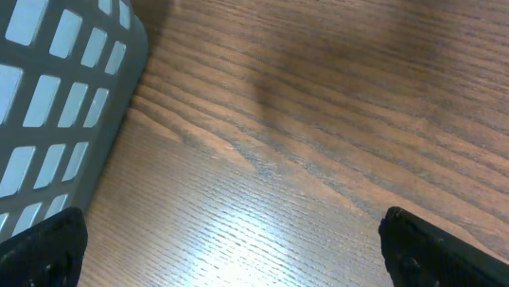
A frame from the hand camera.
Q: Relative to the gripper, where exactly is the grey basket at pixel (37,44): left/right, above/below, ahead/behind? (Unit: centimetres)
A: Estimate: 7.7 centimeters to the left, 4.4 centimeters up and 5.3 centimeters forward.
